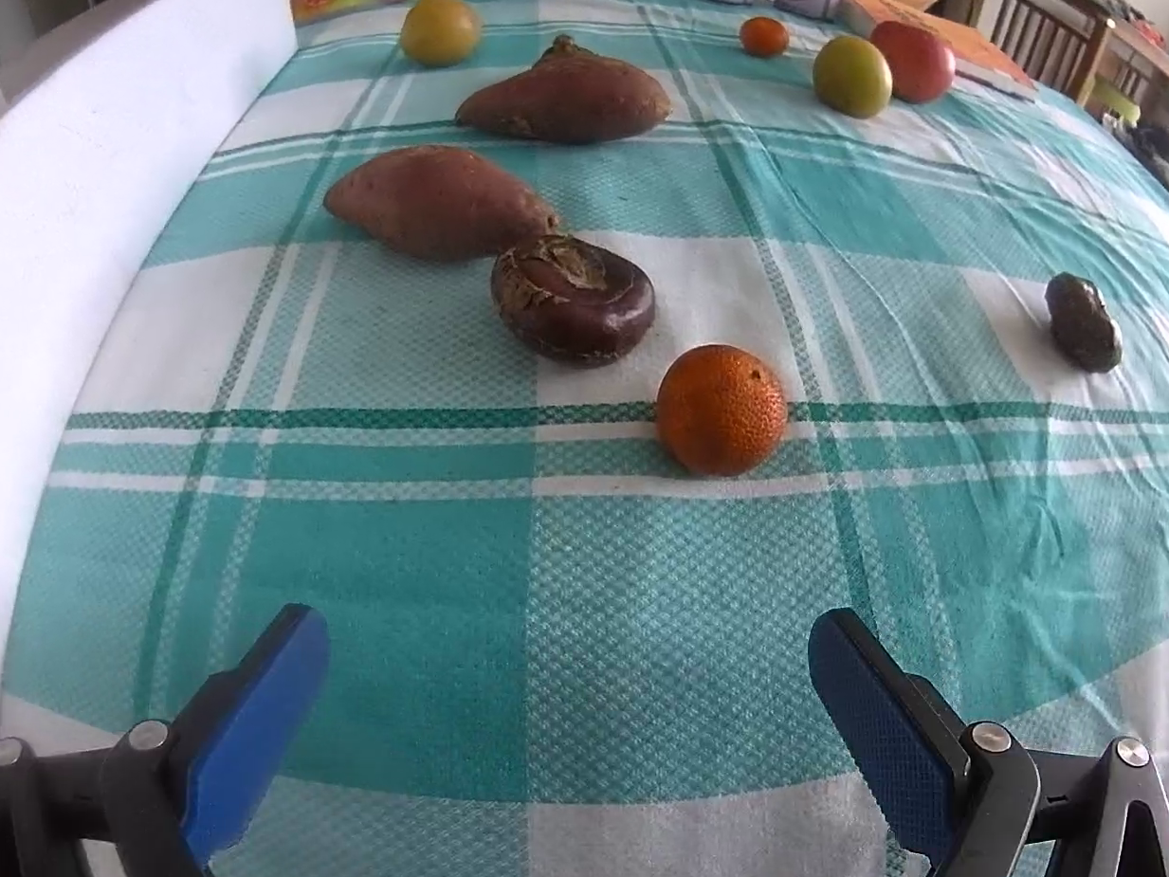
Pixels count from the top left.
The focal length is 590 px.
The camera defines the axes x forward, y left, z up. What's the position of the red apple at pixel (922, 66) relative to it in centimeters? [27.8, -24.0, 25.3]
